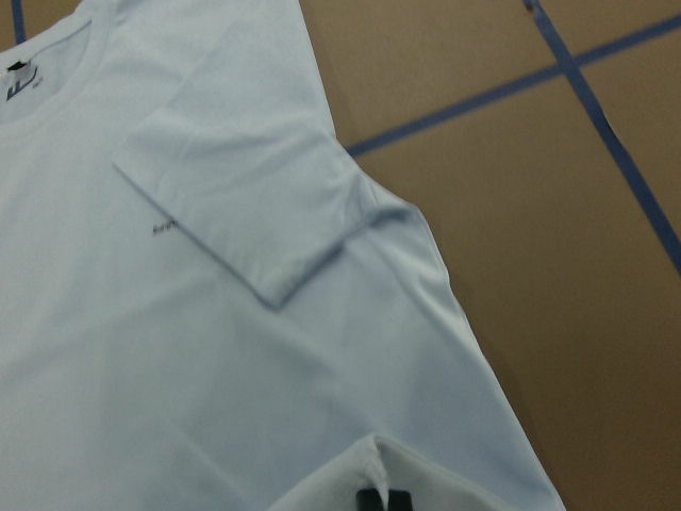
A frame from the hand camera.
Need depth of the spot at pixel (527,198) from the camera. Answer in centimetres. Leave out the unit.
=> 31.3
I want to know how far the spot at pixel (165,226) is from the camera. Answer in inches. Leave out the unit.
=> 14.0
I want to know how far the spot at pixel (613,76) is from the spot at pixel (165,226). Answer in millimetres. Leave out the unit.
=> 324
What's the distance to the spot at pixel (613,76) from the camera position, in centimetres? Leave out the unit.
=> 32.6
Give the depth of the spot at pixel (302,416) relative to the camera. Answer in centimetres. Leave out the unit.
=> 29.8
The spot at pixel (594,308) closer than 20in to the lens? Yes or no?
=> Yes.
